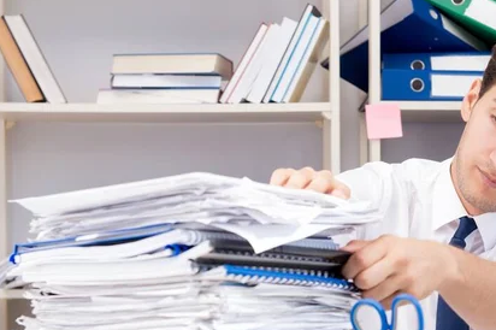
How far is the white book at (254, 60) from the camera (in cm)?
242.4
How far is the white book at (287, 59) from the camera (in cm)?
243.8
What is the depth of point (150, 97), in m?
2.406
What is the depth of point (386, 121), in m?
2.434
